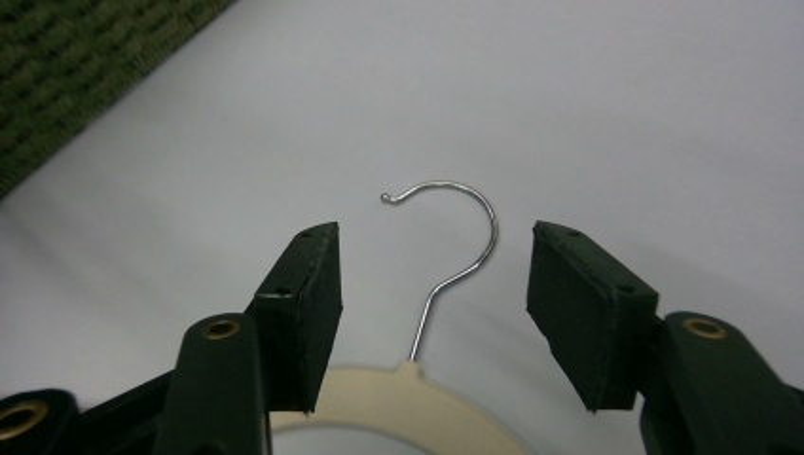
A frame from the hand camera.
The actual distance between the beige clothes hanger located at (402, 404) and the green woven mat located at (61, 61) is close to 10 inches.
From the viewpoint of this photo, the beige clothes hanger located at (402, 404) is 5 inches away.
